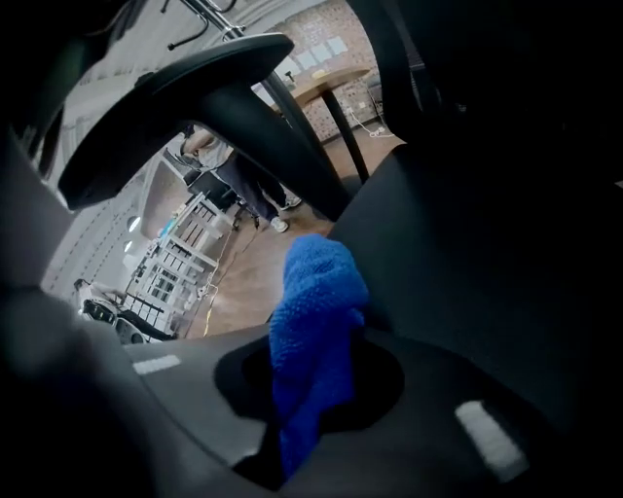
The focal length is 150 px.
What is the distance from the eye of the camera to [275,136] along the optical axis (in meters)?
0.123

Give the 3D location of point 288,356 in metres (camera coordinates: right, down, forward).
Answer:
(-0.012, 0.054, 0.063)

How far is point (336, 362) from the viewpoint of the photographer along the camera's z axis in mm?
66

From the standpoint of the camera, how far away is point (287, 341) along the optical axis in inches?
2.53

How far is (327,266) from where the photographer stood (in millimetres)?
83

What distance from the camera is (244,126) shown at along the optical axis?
0.105 metres

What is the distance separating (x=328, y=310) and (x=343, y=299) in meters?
0.010

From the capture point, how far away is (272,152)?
0.422 feet

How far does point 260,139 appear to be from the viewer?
0.117 m

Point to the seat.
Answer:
[467, 252]

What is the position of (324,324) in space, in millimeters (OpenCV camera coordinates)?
(5, 38, 67)

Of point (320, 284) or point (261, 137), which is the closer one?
point (320, 284)

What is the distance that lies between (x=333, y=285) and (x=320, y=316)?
0.017 meters

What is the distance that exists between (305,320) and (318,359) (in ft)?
0.080

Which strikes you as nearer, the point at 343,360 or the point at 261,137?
the point at 343,360

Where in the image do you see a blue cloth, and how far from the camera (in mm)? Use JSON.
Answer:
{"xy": [317, 331], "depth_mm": 66}

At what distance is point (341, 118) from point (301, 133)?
594mm

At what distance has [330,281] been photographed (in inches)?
2.92
